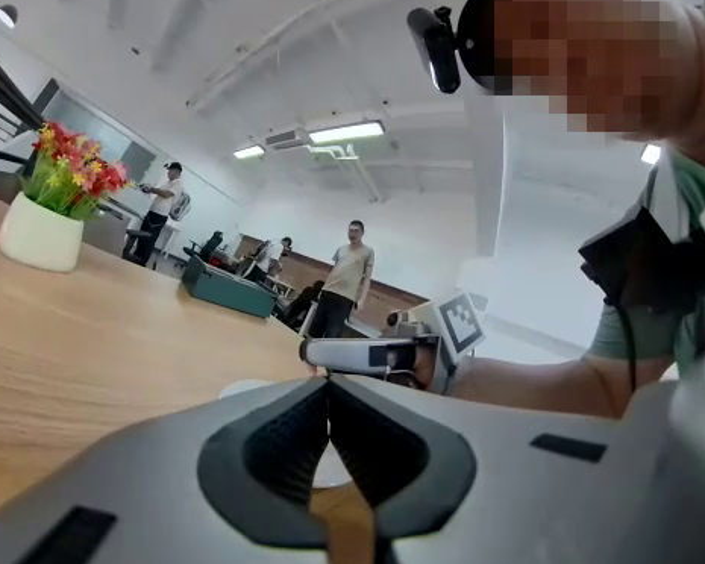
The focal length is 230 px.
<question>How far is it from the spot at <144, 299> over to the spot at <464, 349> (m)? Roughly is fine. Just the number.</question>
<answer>0.5</answer>
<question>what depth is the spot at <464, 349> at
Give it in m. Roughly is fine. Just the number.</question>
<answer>0.2</answer>
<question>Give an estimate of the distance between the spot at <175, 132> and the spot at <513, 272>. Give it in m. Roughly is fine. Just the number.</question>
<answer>7.2</answer>
